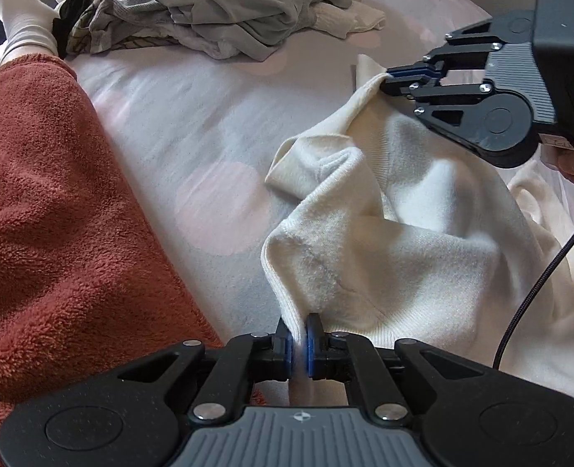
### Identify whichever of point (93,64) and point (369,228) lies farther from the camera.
point (93,64)

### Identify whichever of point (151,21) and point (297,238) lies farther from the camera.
point (151,21)

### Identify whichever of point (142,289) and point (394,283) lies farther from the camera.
point (394,283)

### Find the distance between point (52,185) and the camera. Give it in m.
0.117

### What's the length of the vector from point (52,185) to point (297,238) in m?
0.126

